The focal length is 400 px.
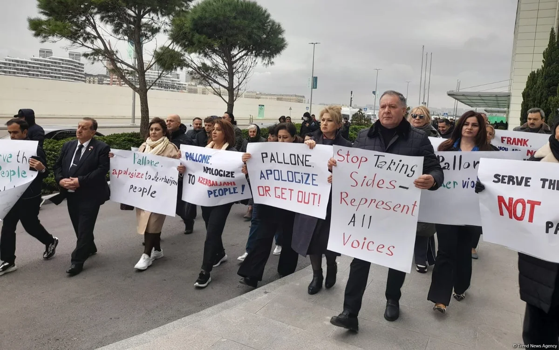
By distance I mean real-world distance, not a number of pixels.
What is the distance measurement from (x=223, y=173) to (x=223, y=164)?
0.10 m

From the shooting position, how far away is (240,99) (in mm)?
60219

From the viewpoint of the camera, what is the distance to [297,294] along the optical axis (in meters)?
4.13

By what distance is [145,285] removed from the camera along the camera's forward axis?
4.62 m

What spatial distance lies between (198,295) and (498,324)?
2.96m

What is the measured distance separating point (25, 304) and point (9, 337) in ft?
2.26

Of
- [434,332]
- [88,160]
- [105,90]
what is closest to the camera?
[434,332]

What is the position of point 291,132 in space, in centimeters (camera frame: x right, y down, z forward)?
(14, -48, 457)

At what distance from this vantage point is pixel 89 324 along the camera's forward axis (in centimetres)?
369

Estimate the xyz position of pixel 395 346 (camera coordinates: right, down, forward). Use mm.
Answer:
(902, 1327, 3143)

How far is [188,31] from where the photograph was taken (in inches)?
640

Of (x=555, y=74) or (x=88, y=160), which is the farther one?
(x=555, y=74)

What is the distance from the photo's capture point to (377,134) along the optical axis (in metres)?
3.44

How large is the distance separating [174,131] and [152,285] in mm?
2374

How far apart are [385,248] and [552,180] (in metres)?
1.26

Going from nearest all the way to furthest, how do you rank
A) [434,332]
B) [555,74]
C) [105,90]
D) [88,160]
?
[434,332] < [88,160] < [555,74] < [105,90]

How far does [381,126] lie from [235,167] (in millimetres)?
1917

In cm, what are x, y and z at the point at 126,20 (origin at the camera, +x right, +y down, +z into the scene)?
(-539, -545, 1426)

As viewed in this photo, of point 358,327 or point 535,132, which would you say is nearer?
point 358,327

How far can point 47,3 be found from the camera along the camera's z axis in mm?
12539

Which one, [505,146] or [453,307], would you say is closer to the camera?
[453,307]

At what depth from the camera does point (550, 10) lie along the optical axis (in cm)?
2581

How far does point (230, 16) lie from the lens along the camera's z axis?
20250mm
